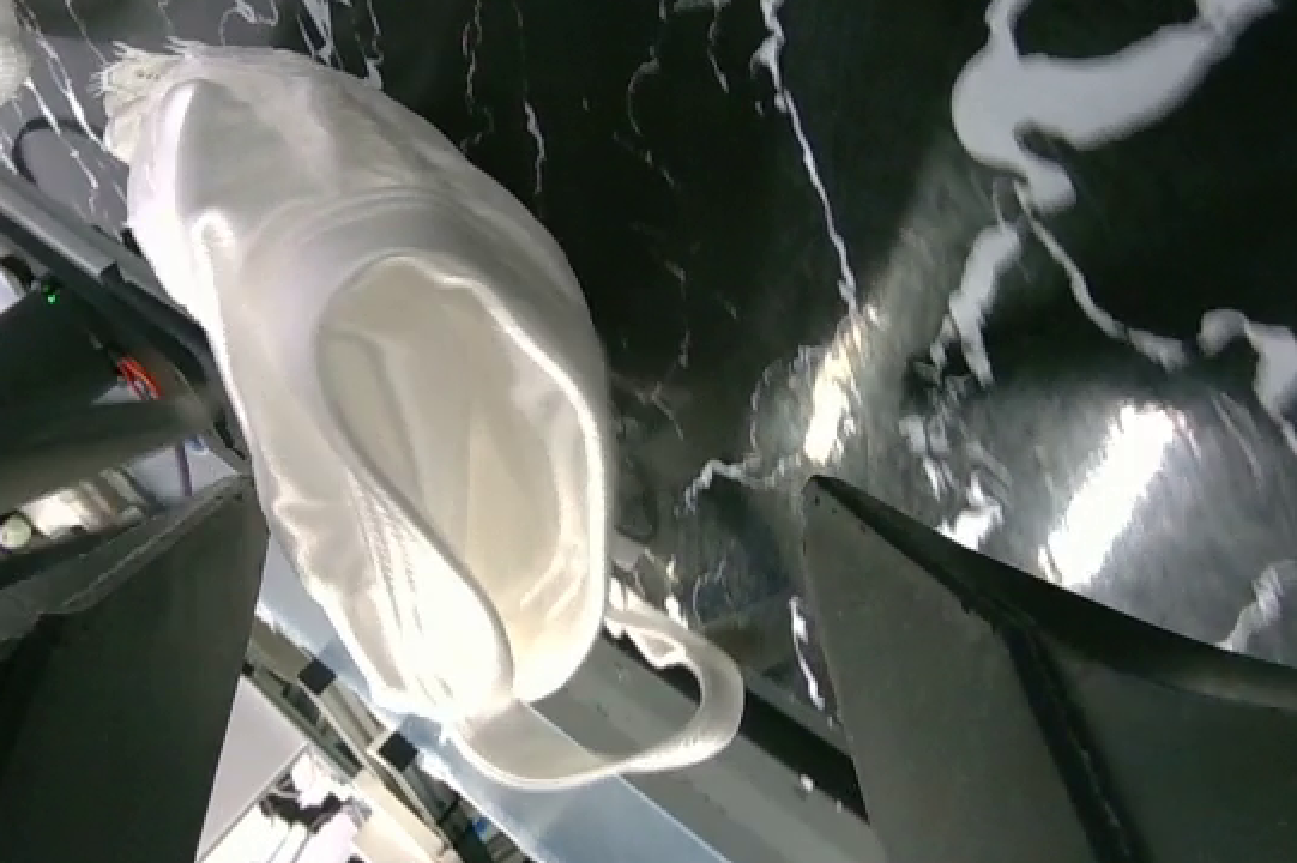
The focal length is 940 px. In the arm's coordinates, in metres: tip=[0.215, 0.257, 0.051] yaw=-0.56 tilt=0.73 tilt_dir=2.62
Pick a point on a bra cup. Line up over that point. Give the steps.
Bra cup: at (437, 411)
Where the gripper would land: (577, 446)
Gap right in the image ≈ -0.020 m
Gap up in the image ≈ 0.005 m
Image right, in the arm's axes = (cos(yaw), sin(yaw)) = (cos(-0.56), sin(-0.56)) = (0.847, -0.531)
Image up, in the arm's axes = (-sin(yaw), cos(yaw)) = (0.531, 0.847)
Move = gap right × image right + gap up × image up = -0.020 × (0.847, -0.531) + 0.005 × (0.531, 0.847) = (-0.014, 0.015) m
Goal = tip + move = (0.215, 0.257) + (-0.014, 0.015) = (0.201, 0.272) m
Distance to move = √((-0.014)² + 0.015²) = 0.021 m
Already lined up (within 0.02 m)? 0.021 ≥ 0.02, so no
